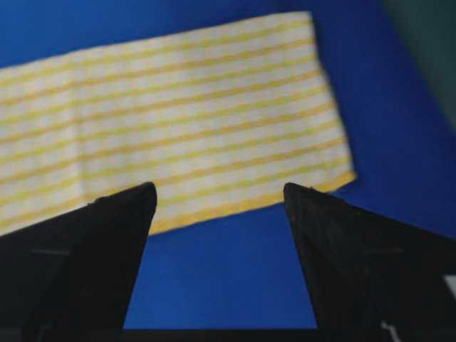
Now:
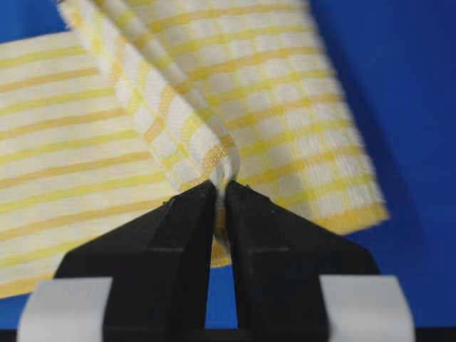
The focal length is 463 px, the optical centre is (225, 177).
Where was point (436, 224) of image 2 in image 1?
[238, 230]
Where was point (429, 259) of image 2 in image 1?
[234, 259]
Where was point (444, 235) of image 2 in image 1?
[245, 238]
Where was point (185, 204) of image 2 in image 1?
on the gripper
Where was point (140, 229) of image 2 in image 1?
on the gripper
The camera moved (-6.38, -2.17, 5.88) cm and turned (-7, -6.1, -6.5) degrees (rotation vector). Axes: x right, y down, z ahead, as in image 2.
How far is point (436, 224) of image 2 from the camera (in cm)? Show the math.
Match in image 1: (238, 230)
Lens distortion: small
Corrected for the turn = (238, 230) rotated by (7, 6.1, 6.5) degrees = (284, 177)
Shift in x = 284 - 436 = -152 px
Pixels from centre = 284 - 225 = 59 px
Depth = (focal length · move right - pixels from centre · move ahead) / shift = (463 · (-6.38) - 59 · 5.88) / (-152) = (-2953.94 - 346.92) / (-152) = -3300.86 / (-152) = 21.7 cm
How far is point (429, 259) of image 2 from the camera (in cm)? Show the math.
Match in image 1: (234, 259)
Lens distortion: small
Corrected for the turn = (234, 259) rotated by (7, 6.1, 6.5) degrees = (277, 205)
Shift in x = 277 - 429 = -152 px
Pixels from centre = 277 - 225 = 52 px
Depth = (focal length · move right - pixels from centre · move ahead) / shift = (463 · (-6.38) - 52 · 5.88) / (-152) = (-2953.94 - 305.76) / (-152) = -3259.7 / (-152) = 21.4 cm
